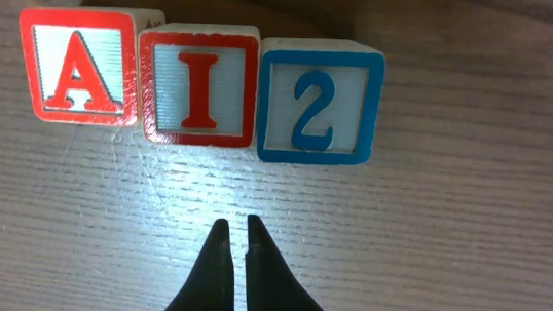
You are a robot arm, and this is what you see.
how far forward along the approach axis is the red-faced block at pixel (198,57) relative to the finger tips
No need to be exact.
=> 0.01 meters
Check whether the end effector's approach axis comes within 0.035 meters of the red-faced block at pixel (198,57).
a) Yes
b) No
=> b) No
